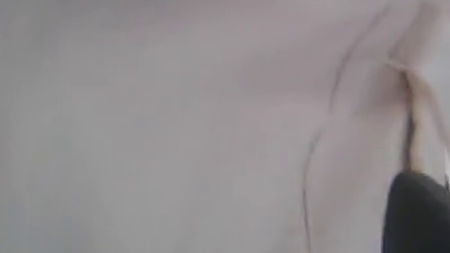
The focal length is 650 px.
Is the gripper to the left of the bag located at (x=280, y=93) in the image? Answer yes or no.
yes

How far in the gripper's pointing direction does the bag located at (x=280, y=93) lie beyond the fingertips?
7.3 in

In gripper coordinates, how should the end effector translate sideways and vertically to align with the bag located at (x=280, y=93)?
right by 2.1 in, down by 2.6 in

